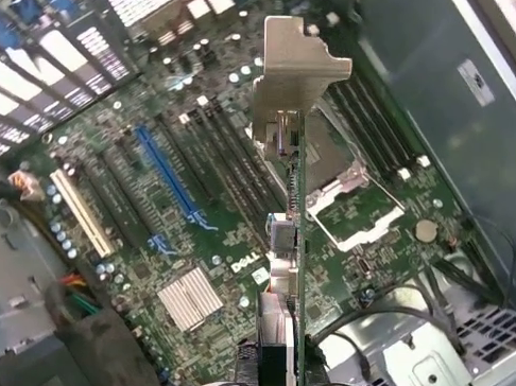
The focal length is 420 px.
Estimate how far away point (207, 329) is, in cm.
37.3
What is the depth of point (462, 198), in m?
0.367
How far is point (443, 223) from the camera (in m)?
0.375
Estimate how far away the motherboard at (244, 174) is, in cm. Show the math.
True size: about 31.0 cm
Opposite edges: (87, 266), (386, 93)
Size in pixels = sqrt((386 - 87)^2 + (266 - 93)^2) = 345 px
Depth = focal length * true size / size in pixels = 420 * 31.0 / 345 = 37.7 cm
